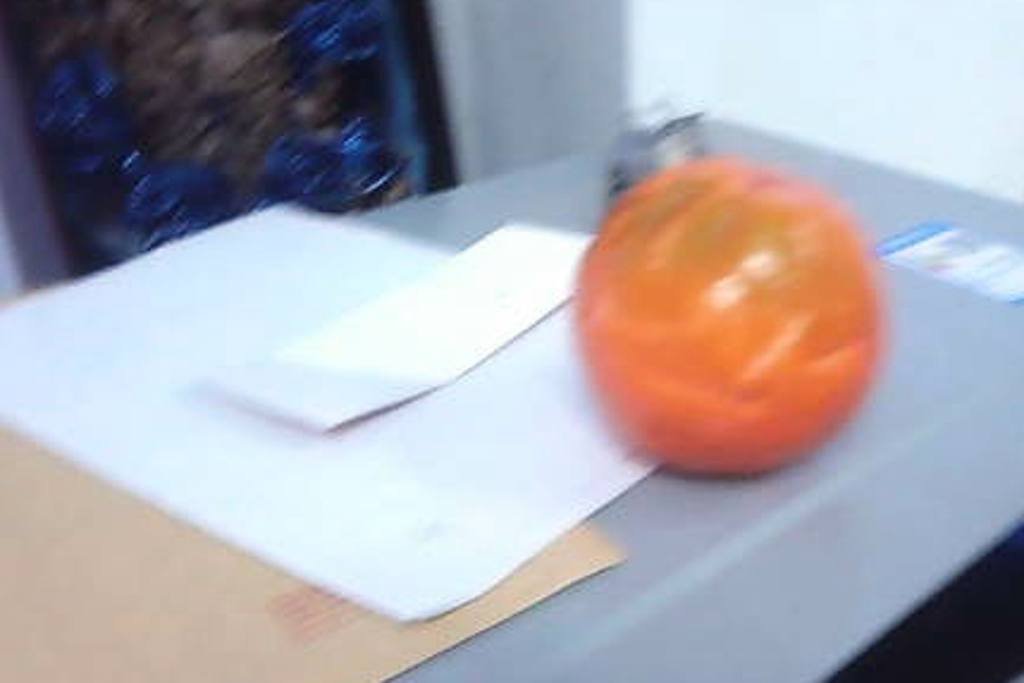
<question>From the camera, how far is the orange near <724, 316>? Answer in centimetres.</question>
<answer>23.0 centimeters</answer>
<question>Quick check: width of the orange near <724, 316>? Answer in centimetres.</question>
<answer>7.1 centimeters</answer>
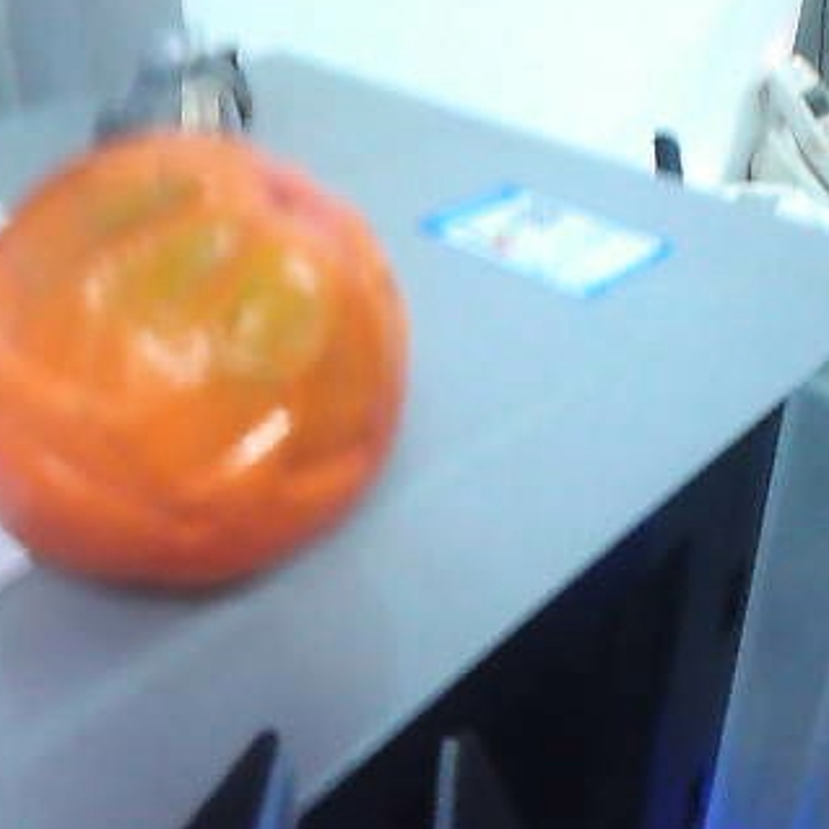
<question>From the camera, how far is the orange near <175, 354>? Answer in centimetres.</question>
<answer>17.4 centimeters</answer>
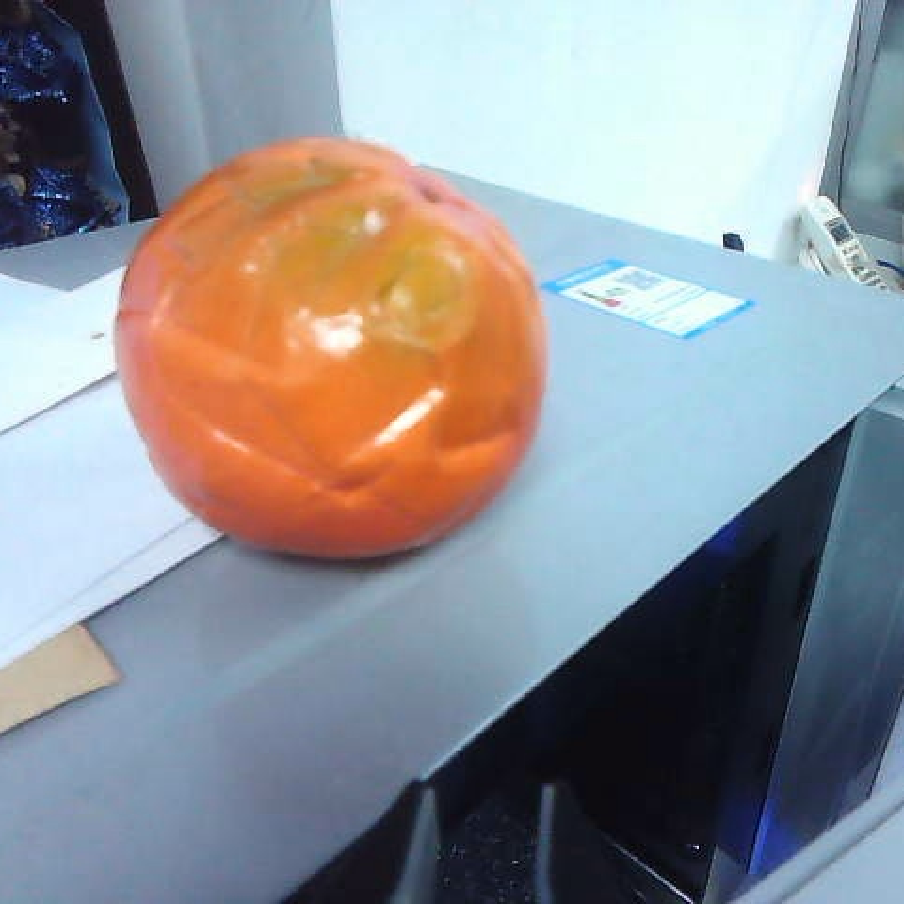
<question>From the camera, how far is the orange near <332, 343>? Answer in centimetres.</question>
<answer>13.3 centimeters</answer>
